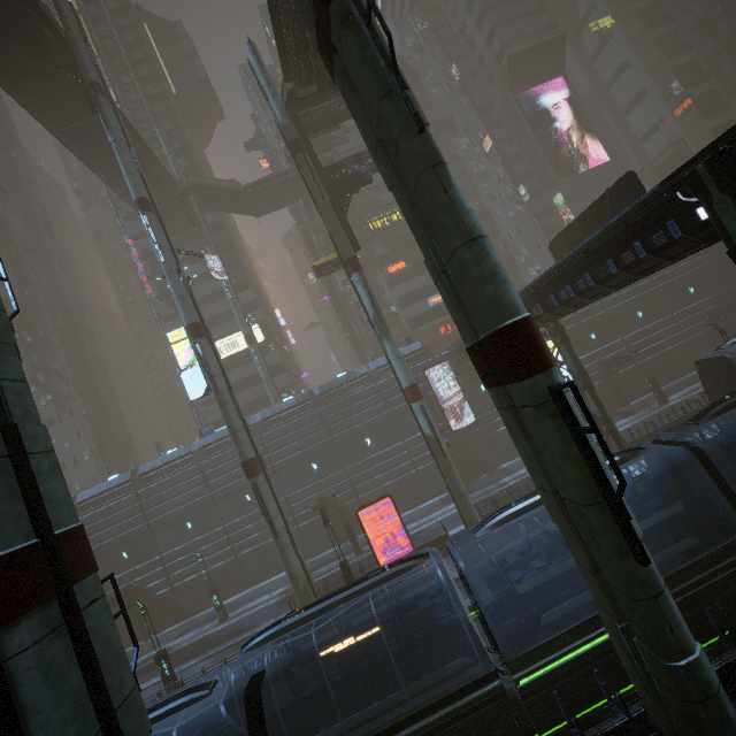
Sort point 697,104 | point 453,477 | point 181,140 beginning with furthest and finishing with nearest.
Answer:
point 697,104
point 181,140
point 453,477

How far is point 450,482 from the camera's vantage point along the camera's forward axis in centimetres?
2200

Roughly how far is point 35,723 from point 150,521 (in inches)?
1243

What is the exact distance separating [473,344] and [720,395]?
67.1ft

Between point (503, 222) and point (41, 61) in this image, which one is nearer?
point (41, 61)

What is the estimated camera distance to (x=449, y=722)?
32.2 feet

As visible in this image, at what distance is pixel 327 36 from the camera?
30.0ft

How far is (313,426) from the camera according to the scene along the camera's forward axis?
34500 millimetres

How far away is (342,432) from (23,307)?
48.3 meters

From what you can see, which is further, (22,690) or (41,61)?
(41,61)

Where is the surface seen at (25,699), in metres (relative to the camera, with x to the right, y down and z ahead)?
(-5.59, 5.42, 6.01)

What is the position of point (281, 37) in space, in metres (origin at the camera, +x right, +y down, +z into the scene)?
(-4.67, -17.77, 19.78)

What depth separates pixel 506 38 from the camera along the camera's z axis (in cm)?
4991

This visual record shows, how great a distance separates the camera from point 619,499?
20.5 ft

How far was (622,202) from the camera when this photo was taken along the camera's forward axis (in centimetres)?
1834

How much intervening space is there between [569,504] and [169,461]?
3563 centimetres

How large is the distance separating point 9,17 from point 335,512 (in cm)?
4132

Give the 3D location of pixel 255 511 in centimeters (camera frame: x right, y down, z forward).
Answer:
(-1018, 1300, 3341)

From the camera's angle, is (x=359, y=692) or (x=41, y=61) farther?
(x=41, y=61)

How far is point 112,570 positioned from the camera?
107ft

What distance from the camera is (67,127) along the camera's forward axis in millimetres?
30312

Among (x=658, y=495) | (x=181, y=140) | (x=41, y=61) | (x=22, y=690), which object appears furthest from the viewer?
(x=181, y=140)

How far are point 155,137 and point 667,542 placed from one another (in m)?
66.8
